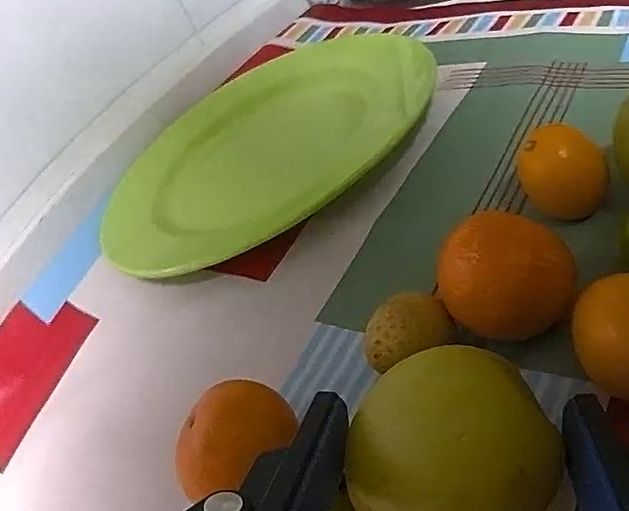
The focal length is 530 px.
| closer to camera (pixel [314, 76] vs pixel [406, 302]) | pixel [406, 302] |
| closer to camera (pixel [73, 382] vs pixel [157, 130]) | pixel [73, 382] |
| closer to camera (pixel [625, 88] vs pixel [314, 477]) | pixel [314, 477] |
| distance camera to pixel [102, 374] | 24.2 cm |
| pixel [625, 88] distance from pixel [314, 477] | 22.8 cm |
